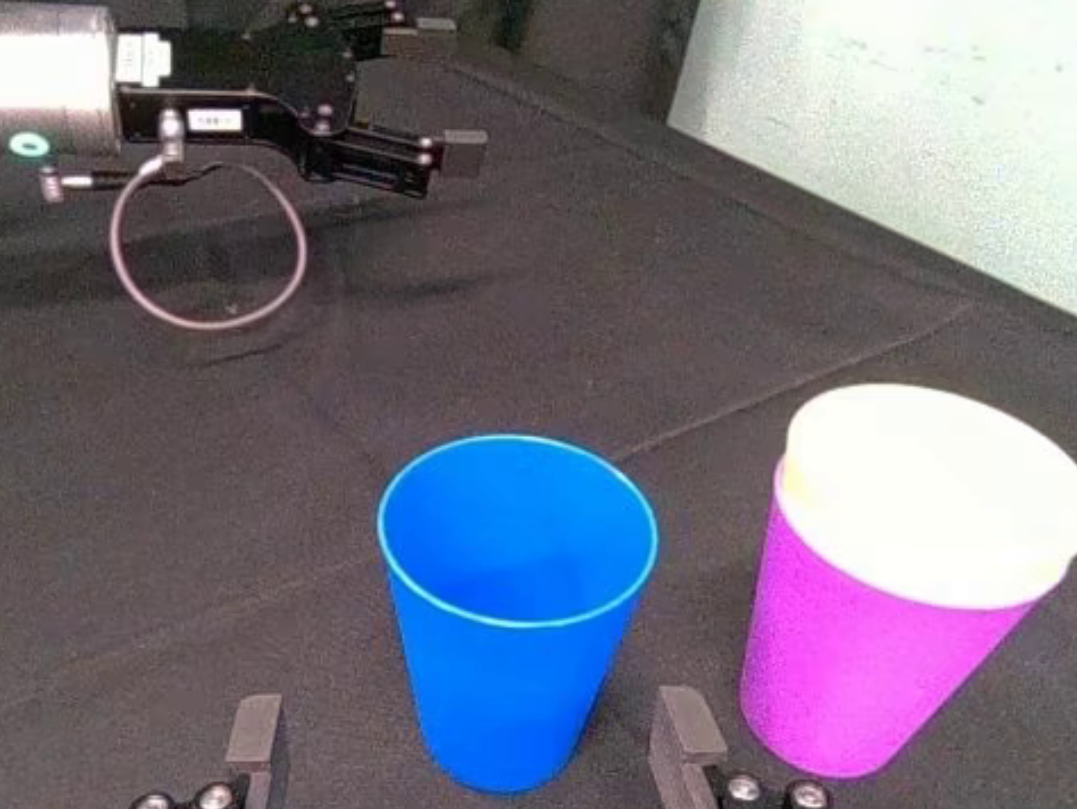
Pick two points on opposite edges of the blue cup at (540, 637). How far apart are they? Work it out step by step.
True size ≈ 8.7 cm
Edge pixels: (497, 437), (567, 759)
Size in pixels = √((567 - 497)² + (759 - 437)²) = 330 px
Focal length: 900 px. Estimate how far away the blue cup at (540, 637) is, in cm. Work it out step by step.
Depth = focal length × true size / size in pixels = 900 × 8.7 / 330 = 23.7 cm
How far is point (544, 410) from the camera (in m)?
0.374
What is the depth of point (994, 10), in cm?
66.1
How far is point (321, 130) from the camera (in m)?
0.351
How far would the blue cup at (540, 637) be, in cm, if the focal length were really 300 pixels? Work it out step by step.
Depth = focal length × true size / size in pixels = 300 × 8.7 / 330 = 7.9 cm
